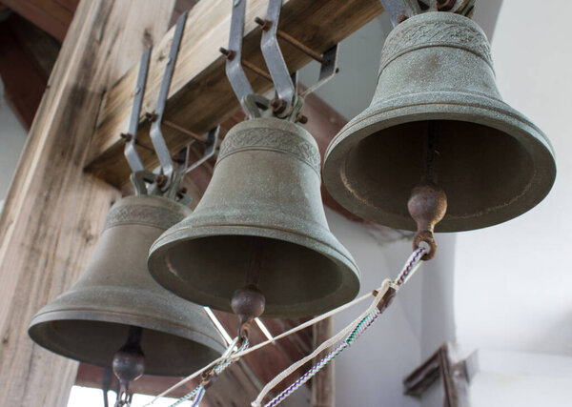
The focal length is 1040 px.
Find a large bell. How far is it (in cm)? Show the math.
Position in the image: (460, 121)
Edges: (382, 50), (508, 218)
Size in pixels = sqrt((508 - 382)^2 + (218 - 50)^2) = 210 px
Actual size ≈ 35.1 cm
Distance = focal length * actual size / size in pixels = 1040 * 35.1 / 210 = 173.8 cm
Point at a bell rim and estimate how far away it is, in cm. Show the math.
Position in the image: (442, 112)
Edges: (324, 156), (553, 151)
Size in pixels = sqrt((553 - 324)^2 + (156 - 151)^2) = 229 px
Actual size ≈ 34.8 cm
Distance = focal length * actual size / size in pixels = 1040 * 34.8 / 229 = 158.0 cm
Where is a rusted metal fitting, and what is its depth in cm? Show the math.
Position in the image: (427, 213)
Edges: (425, 259), (428, 181)
Size in pixels = sqrt((428 - 425)^2 + (259 - 181)^2) = 78 px
Actual size ≈ 12.0 cm
Distance = focal length * actual size / size in pixels = 1040 * 12.0 / 78 = 160.0 cm
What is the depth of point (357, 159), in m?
1.797
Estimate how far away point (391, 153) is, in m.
1.849
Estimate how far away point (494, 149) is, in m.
1.791
